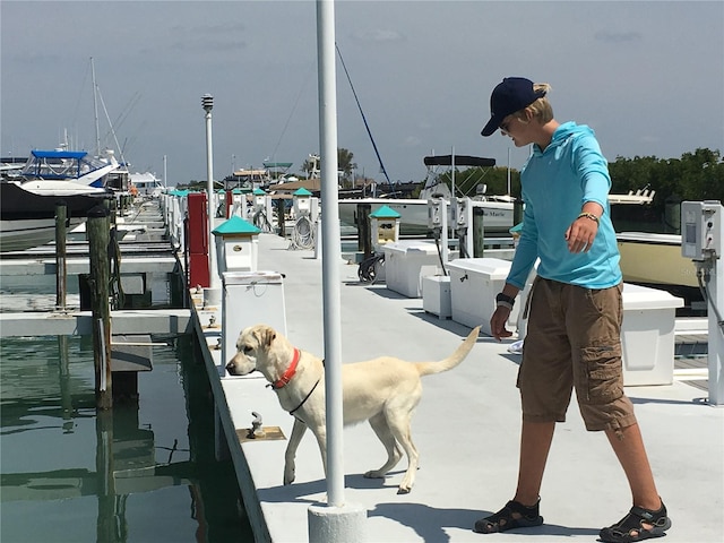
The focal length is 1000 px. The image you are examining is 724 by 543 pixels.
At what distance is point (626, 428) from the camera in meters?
4.16

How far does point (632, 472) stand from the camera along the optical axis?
4219 millimetres

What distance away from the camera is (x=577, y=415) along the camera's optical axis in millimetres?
7105

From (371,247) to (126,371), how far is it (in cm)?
1134

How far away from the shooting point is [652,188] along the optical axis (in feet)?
136

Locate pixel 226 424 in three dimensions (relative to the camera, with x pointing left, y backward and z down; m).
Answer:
(1.03, -7.58, 1.16)

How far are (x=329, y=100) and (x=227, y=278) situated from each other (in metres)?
4.51

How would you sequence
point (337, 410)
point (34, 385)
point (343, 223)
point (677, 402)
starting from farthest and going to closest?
point (343, 223), point (34, 385), point (677, 402), point (337, 410)

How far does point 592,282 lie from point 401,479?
1.88 meters

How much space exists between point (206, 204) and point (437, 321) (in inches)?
213

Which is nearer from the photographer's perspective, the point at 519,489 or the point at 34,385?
the point at 519,489

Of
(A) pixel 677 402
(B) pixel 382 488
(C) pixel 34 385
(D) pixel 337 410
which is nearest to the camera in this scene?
(D) pixel 337 410

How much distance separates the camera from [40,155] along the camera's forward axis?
60094mm

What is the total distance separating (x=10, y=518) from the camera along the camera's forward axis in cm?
831

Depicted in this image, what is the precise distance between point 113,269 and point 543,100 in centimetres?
1446

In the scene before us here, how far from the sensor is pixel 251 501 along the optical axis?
562 centimetres

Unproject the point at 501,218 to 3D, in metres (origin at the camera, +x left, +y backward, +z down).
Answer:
(-5.30, -37.91, -1.99)

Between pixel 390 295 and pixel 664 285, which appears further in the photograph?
pixel 664 285

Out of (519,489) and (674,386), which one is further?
(674,386)

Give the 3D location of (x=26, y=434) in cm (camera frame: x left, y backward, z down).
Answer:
(385, -1148, 188)

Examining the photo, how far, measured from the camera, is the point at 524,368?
4441 millimetres

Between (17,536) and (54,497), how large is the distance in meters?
1.16

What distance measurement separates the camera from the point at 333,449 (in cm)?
404
